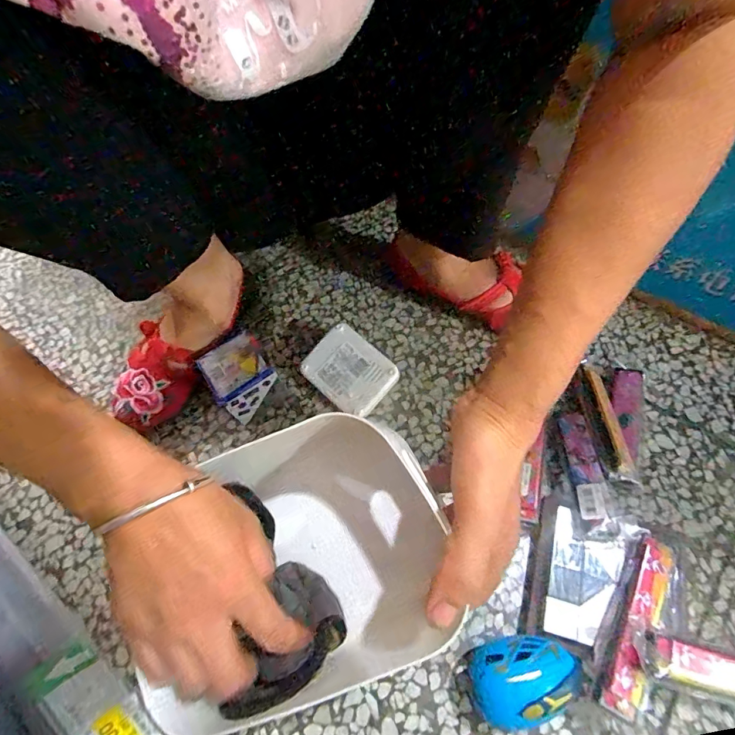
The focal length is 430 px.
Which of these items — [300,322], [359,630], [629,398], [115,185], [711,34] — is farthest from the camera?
[300,322]

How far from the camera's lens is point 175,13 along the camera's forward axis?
0.159m

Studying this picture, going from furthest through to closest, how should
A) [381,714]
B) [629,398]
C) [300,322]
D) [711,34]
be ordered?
[300,322]
[629,398]
[381,714]
[711,34]

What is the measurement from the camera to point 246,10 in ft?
0.609

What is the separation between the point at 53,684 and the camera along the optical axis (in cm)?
27.0

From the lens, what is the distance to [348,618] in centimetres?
28.4

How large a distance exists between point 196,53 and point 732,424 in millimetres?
531

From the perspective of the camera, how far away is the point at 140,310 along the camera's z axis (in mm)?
568

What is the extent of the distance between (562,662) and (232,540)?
251mm

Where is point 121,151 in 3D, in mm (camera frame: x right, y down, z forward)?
(-198, -175, 367)

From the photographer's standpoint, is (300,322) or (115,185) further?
(300,322)

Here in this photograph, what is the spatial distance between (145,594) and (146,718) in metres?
0.111

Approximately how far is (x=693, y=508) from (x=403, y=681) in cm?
30.3

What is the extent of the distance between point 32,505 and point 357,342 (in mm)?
368

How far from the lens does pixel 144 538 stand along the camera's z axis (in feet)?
0.770

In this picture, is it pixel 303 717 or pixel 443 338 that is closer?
pixel 303 717

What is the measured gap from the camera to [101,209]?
0.358 meters

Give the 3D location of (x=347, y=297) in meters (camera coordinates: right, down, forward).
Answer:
(-0.024, -0.087, 0.551)

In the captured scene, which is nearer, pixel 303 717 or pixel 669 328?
pixel 303 717

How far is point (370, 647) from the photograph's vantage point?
0.900 ft

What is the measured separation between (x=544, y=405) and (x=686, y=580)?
272 millimetres

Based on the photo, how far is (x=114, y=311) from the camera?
1.888 ft

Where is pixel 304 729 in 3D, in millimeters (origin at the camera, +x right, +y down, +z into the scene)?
(-49, 281, 328)
